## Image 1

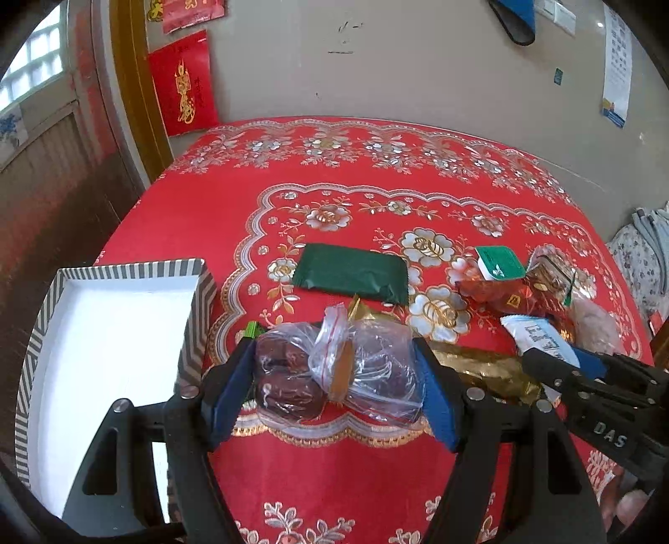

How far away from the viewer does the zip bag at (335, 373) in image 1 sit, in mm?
91 millimeters, roughly.
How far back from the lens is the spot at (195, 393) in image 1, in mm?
Looks like 71 millimeters.
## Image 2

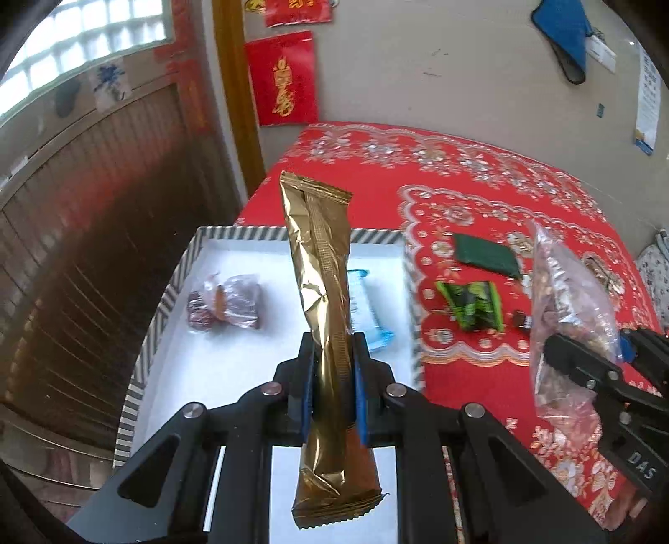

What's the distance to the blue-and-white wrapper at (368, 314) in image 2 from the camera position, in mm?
Roughly 203 millimeters from the viewpoint.
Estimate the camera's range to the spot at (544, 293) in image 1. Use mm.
Roughly 189 millimeters.
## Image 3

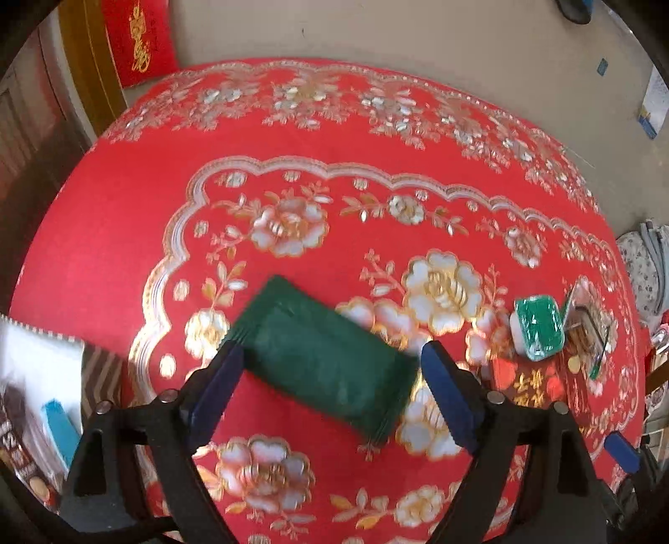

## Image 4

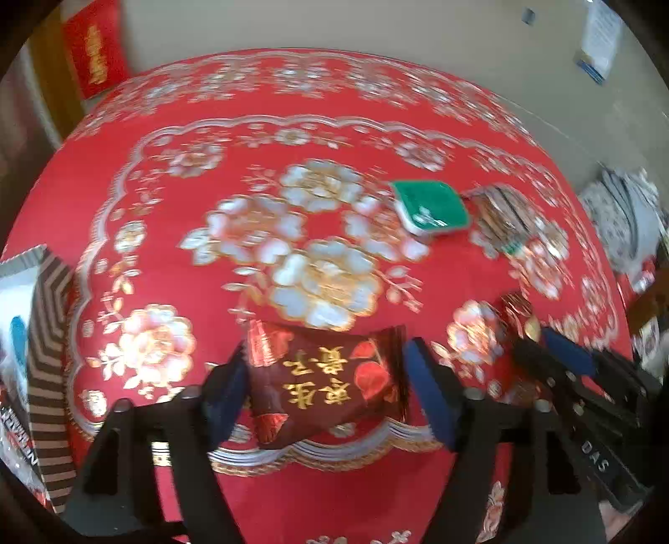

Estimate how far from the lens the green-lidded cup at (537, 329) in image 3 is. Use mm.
Estimated at 130 millimeters.
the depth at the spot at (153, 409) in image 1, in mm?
Maybe 65 millimeters.
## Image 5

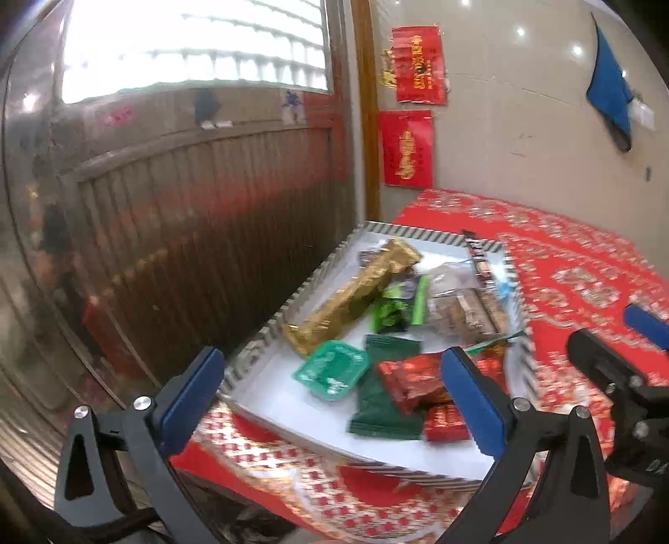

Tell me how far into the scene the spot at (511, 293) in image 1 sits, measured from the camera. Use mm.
Its depth is about 179 millimeters.
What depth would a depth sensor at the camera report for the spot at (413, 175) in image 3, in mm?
197 millimeters from the camera.
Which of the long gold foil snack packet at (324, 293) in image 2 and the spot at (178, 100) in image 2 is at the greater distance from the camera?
The spot at (178, 100) in image 2 is the more distant one.
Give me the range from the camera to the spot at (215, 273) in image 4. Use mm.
Looks like 137 millimeters.
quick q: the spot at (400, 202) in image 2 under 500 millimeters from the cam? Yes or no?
Yes.
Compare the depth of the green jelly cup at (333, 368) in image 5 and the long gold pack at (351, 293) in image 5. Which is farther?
It's the long gold pack.
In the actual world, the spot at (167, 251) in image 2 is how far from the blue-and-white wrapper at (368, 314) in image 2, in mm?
About 444 millimeters.
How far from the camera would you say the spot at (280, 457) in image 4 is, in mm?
101 millimeters.
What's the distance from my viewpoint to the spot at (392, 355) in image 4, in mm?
Estimated at 112 millimeters.
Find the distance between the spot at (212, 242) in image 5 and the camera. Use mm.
Close to 395 millimeters.
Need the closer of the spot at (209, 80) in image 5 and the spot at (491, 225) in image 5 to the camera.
It's the spot at (209, 80) in image 5.
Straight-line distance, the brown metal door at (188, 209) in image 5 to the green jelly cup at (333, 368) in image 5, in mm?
That's roughly 314 millimeters.
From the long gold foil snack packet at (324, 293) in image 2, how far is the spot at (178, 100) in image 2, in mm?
~537 millimeters
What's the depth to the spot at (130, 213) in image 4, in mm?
Estimated at 146 millimeters.
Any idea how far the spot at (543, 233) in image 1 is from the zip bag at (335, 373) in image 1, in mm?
I get 373 millimeters.
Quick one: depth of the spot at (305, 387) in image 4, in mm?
The camera is 92 millimeters from the spot at (305, 387) in image 4.
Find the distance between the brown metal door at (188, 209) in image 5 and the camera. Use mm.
Around 339 millimeters.
